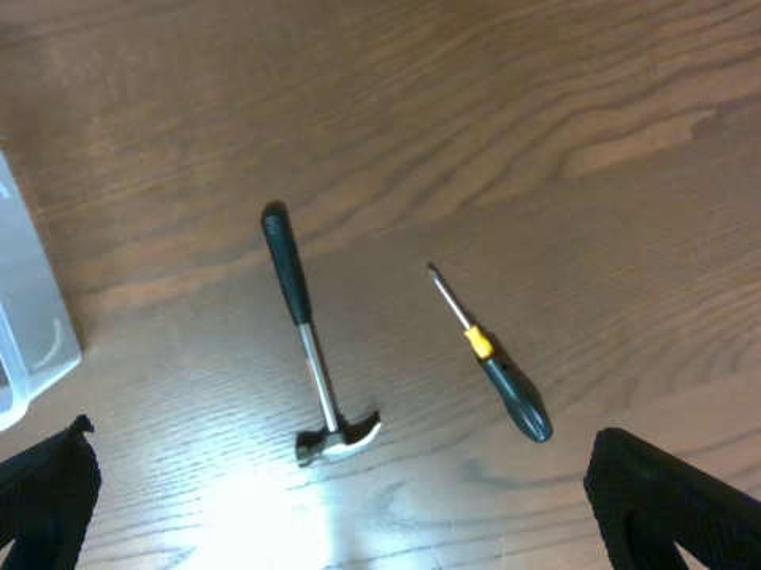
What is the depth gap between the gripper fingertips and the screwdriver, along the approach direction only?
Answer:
~9.2 in
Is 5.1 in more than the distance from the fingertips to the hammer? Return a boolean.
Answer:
False
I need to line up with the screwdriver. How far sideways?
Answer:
Right 5.0 in
